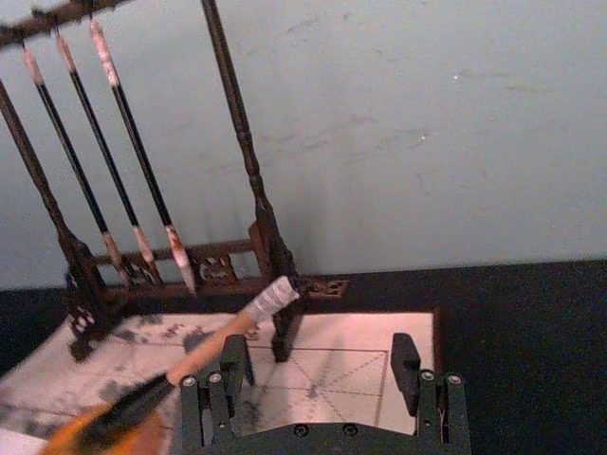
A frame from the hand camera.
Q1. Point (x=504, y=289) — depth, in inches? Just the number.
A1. 14.6

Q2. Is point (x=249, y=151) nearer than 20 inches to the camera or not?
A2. yes

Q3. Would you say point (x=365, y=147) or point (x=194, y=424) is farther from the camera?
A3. point (x=365, y=147)

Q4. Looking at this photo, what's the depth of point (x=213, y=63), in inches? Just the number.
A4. 16.4

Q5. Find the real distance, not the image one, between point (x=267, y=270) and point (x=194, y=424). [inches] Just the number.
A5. 9.0

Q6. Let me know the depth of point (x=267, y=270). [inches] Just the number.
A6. 13.7

